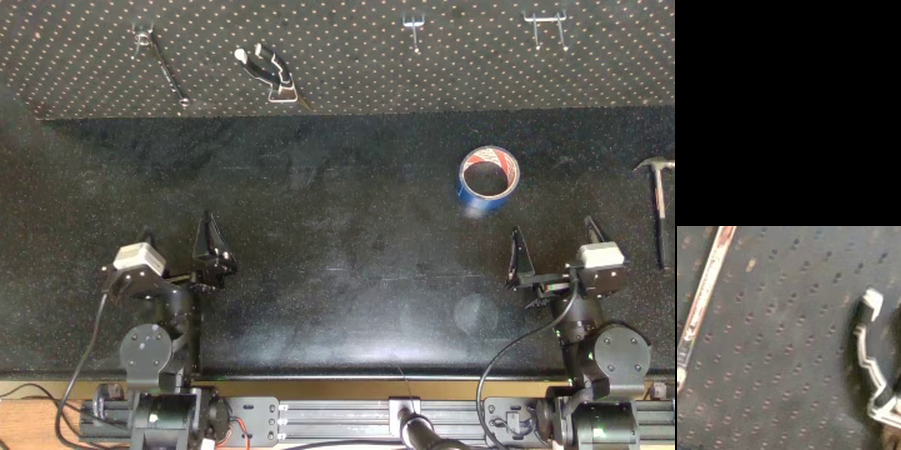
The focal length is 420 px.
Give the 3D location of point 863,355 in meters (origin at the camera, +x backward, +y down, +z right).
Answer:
(-0.340, 0.014, 0.057)

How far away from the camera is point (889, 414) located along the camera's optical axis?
342 millimetres

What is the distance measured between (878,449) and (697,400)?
164 mm

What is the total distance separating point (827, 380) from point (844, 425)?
4.4cm

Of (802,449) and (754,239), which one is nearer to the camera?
(754,239)

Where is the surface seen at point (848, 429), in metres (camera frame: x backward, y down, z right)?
(-0.366, 0.080, 0.050)

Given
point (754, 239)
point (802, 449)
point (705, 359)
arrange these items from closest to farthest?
point (754, 239) < point (705, 359) < point (802, 449)

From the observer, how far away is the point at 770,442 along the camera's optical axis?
1.205ft

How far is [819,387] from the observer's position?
35.3cm

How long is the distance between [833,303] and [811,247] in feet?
0.153

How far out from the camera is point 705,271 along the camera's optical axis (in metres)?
0.313

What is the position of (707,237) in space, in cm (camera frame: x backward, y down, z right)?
(-31.2, -7.6, -6.2)

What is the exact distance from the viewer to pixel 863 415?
36.3 cm

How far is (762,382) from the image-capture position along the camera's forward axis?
1.146 feet

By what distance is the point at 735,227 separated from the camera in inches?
12.21

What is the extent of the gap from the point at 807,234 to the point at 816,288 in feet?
0.134

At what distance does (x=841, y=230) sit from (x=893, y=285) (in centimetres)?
5.8

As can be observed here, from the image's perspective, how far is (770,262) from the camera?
32.0cm

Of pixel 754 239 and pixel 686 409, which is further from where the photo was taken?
pixel 686 409

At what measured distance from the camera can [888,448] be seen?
362 mm

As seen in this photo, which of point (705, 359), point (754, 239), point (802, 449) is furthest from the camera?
point (802, 449)

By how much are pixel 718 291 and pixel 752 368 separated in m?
0.070

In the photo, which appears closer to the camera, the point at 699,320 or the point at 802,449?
the point at 699,320
